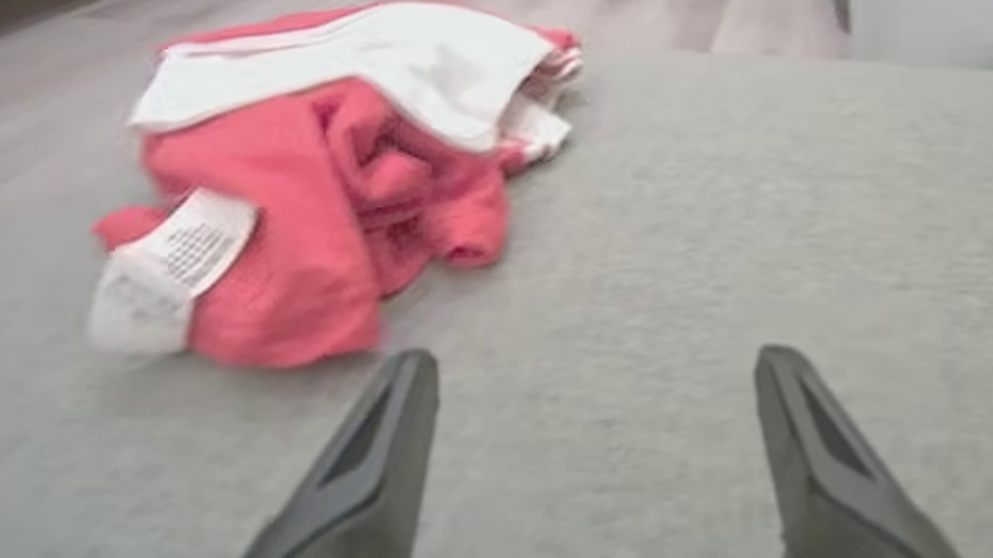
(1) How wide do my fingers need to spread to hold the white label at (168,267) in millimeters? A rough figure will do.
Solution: 26
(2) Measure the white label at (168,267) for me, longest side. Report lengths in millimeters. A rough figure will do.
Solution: 50
